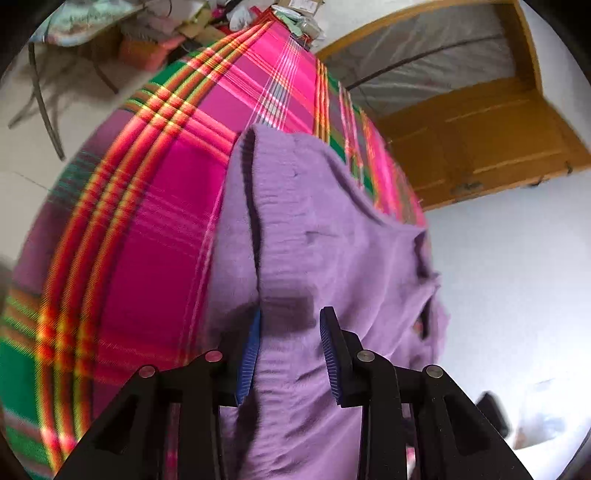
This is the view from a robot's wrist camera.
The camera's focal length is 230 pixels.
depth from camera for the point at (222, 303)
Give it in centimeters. It's 11.2 centimeters away.
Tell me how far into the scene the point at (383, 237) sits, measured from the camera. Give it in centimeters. Roughly 25.6 centimeters from the viewpoint.
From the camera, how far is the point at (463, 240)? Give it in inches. I'd estimate 41.8 inches.
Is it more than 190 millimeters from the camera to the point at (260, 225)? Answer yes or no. no
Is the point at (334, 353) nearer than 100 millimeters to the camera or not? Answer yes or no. yes
